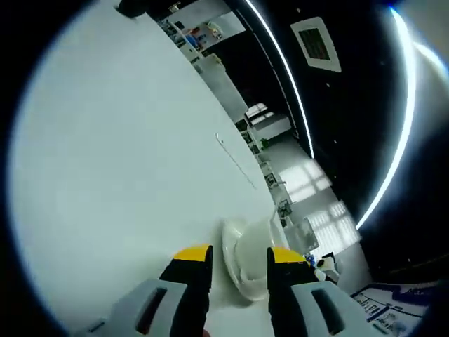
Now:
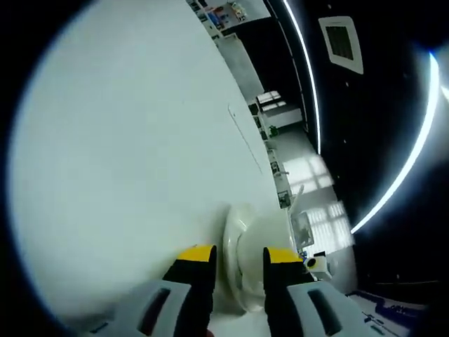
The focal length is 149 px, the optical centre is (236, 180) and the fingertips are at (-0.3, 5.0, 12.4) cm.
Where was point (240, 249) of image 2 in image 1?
[238, 253]
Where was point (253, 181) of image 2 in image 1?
[247, 198]
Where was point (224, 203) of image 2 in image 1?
[219, 217]
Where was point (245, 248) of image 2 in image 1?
[241, 252]
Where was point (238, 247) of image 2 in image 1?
[235, 252]
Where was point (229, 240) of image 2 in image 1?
[227, 247]
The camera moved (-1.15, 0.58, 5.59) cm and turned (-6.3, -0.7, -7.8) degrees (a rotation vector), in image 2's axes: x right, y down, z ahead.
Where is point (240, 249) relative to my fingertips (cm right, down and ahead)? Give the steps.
In image 1: (238, 253)
Lens distortion: too large to triangulate
Depth ≈ 13.5 cm
Right of the camera ≈ 0.5 cm
Down from the camera ≈ 6.8 cm
Offset = (right, down, depth) - fingertips = (0.5, 6.8, 13.5) - (-0.3, 5.0, 12.4) = (0.8, 1.8, 1.1) cm
Would the fingertips close on that exact spot? maybe
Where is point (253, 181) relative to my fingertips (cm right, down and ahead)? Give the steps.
In image 1: (247, 198)
Lens distortion: small
Without the rotation = (247, 198) rotated by (6.3, 0.7, 7.8) degrees = (247, 183)
Shift in x = 247 - 253 = -6 px, too small to triangulate
Depth ≈ 38.1 cm
Right of the camera = (x - centre x) · depth / focal length = (253 - 236) · 38.1 / 149 = 4.3 cm
Down from the camera = (y - centre y) · depth / focal length = (181 - 180) · 38.1 / 149 = 0.3 cm
Offset = (right, down, depth) - fingertips = (4.3, 0.3, 38.1) - (-0.3, 5.0, 12.4) = (4.6, -4.7, 25.7) cm
Would the fingertips close on that exact spot? no
